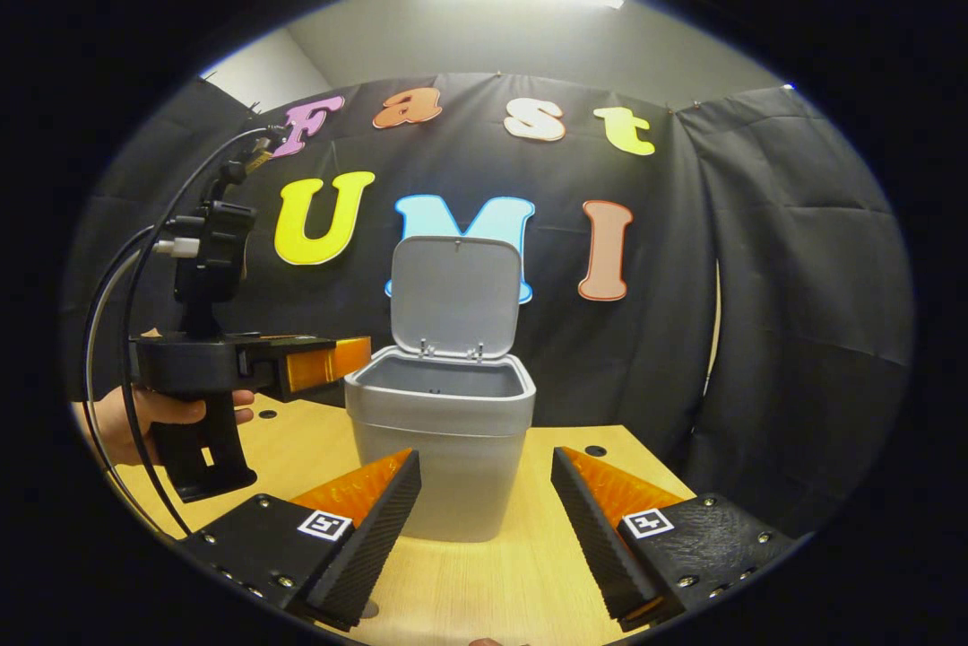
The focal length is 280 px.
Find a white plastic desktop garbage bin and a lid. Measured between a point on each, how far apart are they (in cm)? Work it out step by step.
White plastic desktop garbage bin: pixel (465, 373), depth ≈ 44.9 cm
Lid: pixel (457, 274), depth ≈ 40.4 cm
Difference in the image plane ≈ 17.0 cm
Depth difference = 44.9 - 40.4 = 4.5 cm
Distance = sqrt(difference in the image plane^2 + depth difference^2) = sqrt(17.0^2 + 4.5^2) = 17.6 cm
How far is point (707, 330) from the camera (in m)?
0.670
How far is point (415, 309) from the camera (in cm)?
41.8
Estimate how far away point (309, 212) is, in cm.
59.6
